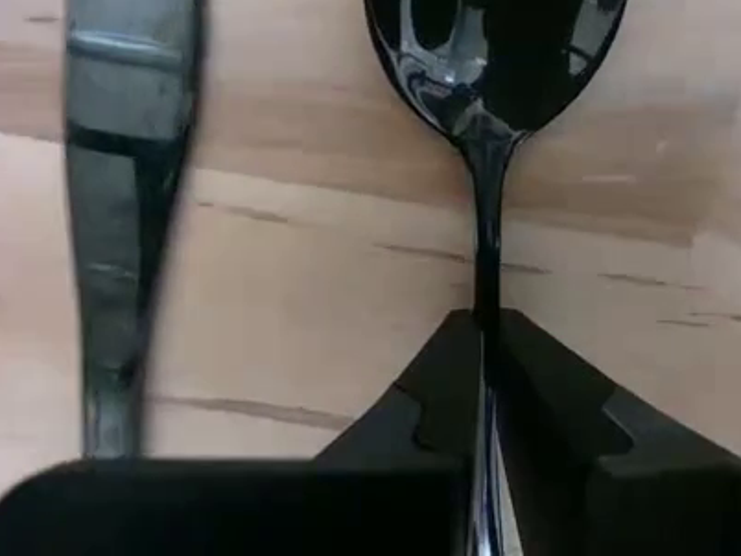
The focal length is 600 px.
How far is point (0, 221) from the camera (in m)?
0.10
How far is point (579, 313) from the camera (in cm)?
10.8
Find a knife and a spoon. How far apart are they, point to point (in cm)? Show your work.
Knife: pixel (126, 170), depth ≈ 9.8 cm
Spoon: pixel (498, 4), depth ≈ 8.4 cm
Difference across the image ≈ 6.3 cm
Depth difference = 9.8 − 8.4 = 1.4 cm
Distance = √(difference across the image² + depth difference²) = √(6.3² + 1.4²) = 6.5 cm
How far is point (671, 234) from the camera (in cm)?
10.4
